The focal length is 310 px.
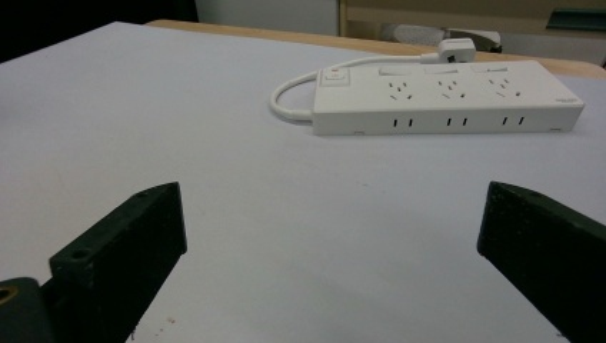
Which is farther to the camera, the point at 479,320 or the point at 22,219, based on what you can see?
the point at 22,219

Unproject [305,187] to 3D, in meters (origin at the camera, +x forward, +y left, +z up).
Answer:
(0.231, -0.002, -0.012)

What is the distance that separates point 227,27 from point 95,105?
0.337 metres

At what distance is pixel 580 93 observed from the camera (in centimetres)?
29.5

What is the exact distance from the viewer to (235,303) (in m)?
0.169

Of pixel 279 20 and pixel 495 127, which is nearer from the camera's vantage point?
pixel 495 127

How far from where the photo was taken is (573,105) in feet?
0.793

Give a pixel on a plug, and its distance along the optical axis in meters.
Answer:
(459,49), 0.318 meters

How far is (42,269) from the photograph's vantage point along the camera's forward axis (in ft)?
0.643

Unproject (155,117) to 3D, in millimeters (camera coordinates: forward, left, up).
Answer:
(329, 157, 57)

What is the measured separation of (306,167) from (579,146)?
0.212 meters

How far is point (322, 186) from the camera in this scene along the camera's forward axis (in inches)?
9.06

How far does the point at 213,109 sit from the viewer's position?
0.331m

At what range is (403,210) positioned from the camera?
0.207 metres

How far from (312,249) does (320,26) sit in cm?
156.3

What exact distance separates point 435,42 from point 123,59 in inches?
67.22

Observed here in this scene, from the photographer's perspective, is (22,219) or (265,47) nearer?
(22,219)

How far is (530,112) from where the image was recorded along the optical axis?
24.7 cm
